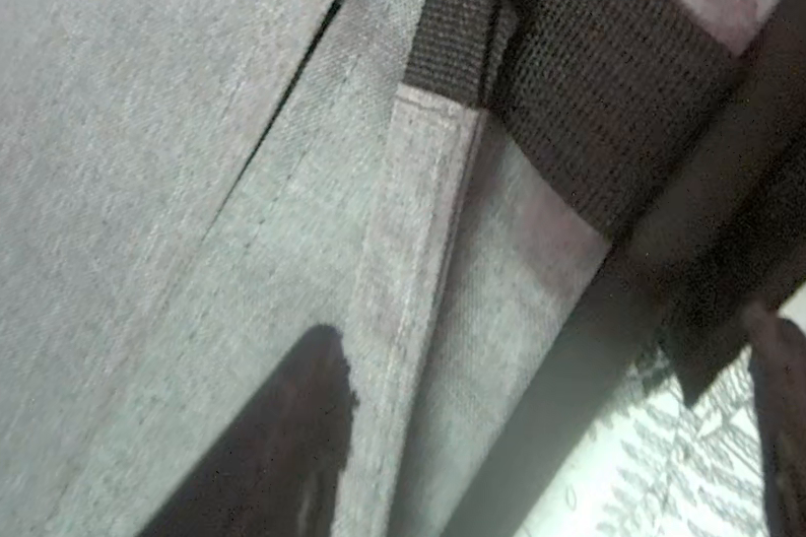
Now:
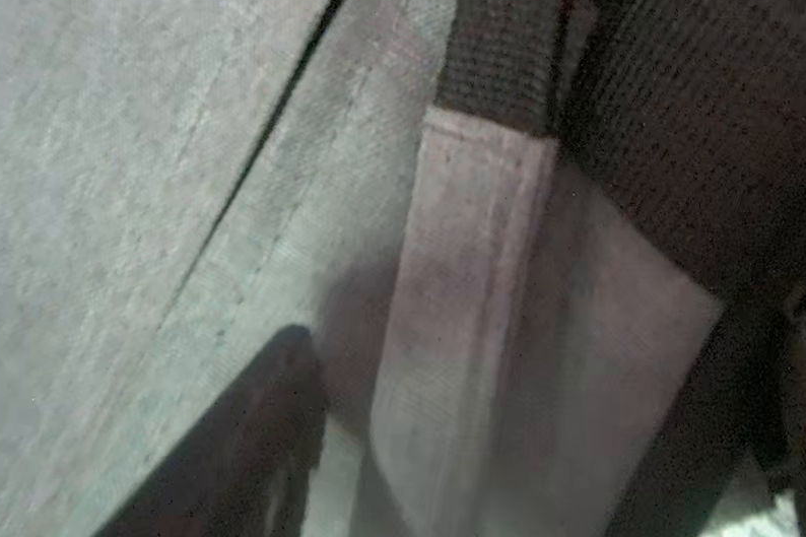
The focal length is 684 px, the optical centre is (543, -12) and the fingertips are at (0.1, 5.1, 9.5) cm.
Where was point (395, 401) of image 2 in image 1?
[367, 294]
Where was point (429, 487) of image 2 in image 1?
[390, 357]
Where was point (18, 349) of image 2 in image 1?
[102, 253]
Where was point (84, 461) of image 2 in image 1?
[147, 334]
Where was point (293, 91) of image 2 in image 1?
[304, 69]
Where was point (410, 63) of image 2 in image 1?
[389, 53]
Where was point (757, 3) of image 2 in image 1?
[627, 18]
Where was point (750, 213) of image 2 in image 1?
[624, 173]
